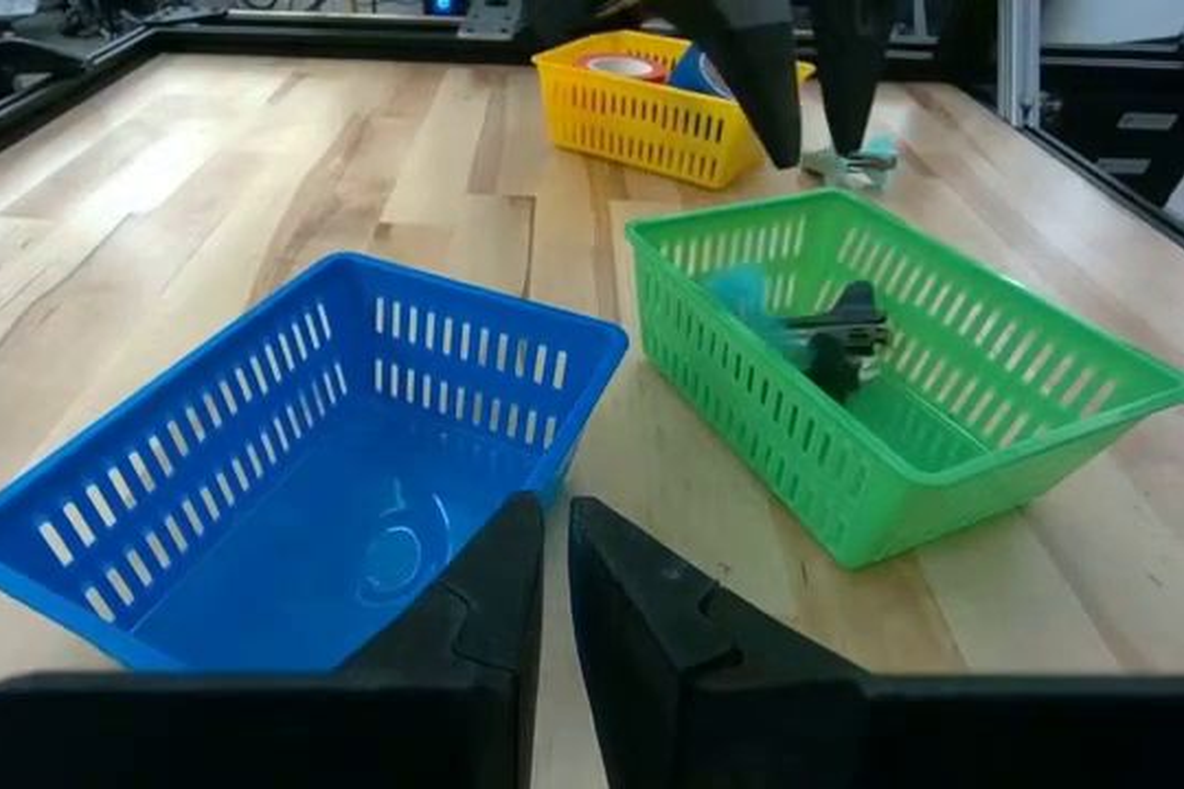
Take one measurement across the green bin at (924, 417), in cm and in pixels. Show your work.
Real size ≈ 15.6 cm
Opposite edges: (634, 263), (1049, 488)
Apparent size = √((1049 − 634)² + (488 − 263)²) = 472 px
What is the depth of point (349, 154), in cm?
49.8
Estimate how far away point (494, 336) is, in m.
0.246
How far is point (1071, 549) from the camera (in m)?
0.241
